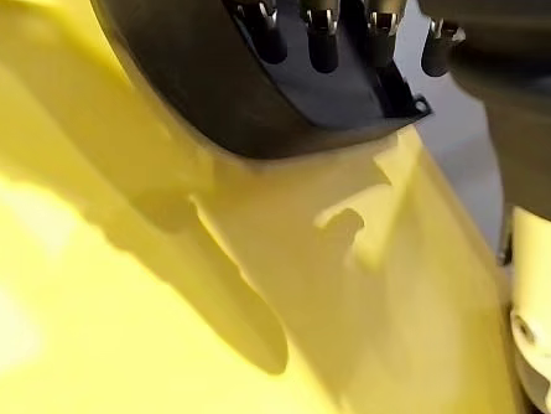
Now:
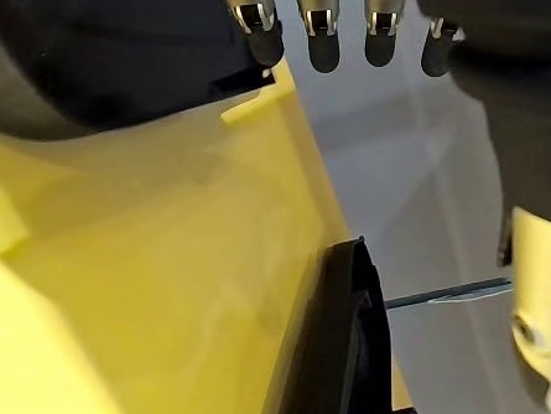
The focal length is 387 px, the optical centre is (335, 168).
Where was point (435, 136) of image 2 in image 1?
out of view
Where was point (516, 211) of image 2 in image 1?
on the gripper
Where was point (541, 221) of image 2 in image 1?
on the gripper
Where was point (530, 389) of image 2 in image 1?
on the gripper
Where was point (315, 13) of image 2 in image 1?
on the gripper
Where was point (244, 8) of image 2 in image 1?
on the gripper
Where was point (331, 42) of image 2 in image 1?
on the gripper
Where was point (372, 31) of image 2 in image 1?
on the gripper
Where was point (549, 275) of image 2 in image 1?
on the gripper
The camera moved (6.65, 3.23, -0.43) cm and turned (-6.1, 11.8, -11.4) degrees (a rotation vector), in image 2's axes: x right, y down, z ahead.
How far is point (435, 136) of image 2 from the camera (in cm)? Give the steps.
Same point in image 1: out of view, so can't triangulate
Depth ≈ 76.3 cm
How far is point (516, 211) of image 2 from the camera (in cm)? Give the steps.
Same point in image 1: it moves with the camera, so can't triangulate
Depth ≈ 7.2 cm
